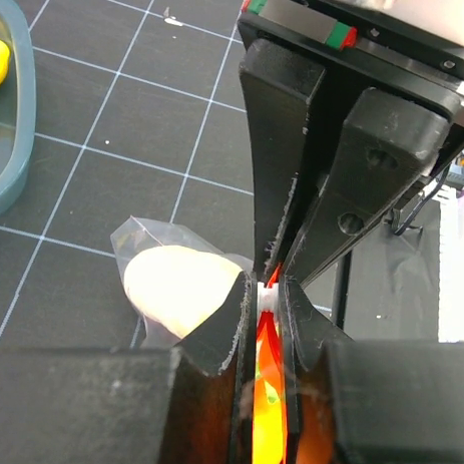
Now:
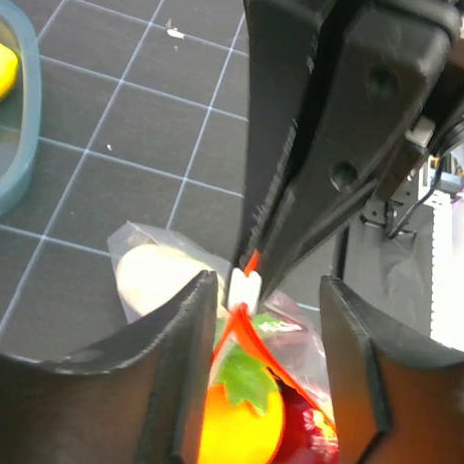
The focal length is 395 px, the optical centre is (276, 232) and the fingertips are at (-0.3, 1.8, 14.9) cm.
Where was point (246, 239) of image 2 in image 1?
[260, 263]
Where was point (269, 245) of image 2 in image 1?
[284, 275]
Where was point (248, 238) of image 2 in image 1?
[262, 264]
